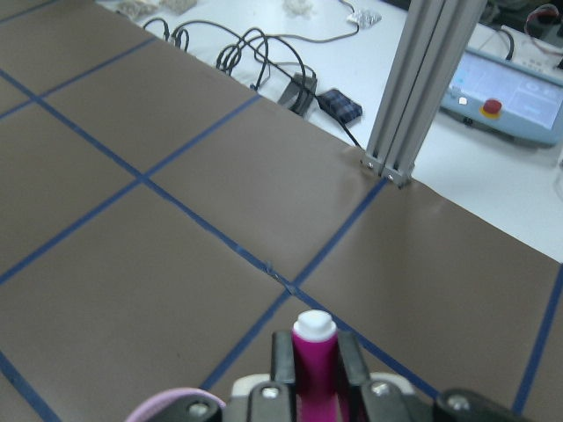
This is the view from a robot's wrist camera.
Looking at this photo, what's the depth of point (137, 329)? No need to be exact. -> 16 in
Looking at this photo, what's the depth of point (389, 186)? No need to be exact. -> 22 in
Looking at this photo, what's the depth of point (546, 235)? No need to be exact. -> 24 in
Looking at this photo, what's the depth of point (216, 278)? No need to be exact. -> 18 in
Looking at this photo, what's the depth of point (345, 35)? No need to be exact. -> 36 in
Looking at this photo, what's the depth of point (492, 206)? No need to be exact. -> 25 in
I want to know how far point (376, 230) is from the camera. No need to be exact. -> 20 in
